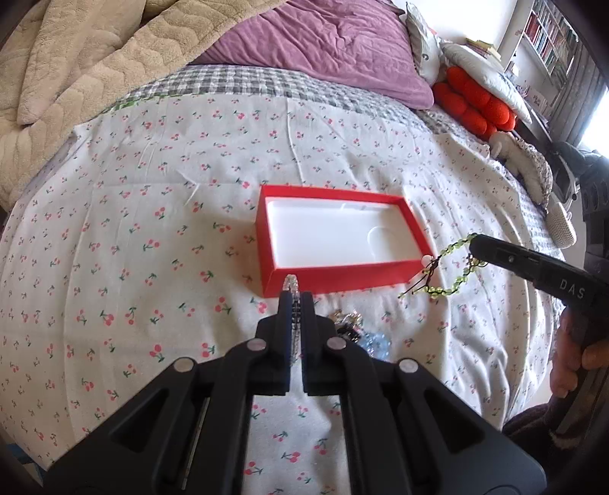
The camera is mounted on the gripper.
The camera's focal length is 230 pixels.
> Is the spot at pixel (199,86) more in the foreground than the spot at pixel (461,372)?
No.
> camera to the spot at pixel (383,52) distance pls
Around 51.9cm.
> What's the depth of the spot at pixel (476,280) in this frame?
Around 29.1cm.
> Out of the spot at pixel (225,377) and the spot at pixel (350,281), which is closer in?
The spot at pixel (225,377).
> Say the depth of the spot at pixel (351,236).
Around 23.7cm.
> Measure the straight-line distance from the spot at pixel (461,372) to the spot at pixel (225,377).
Around 29.6cm.
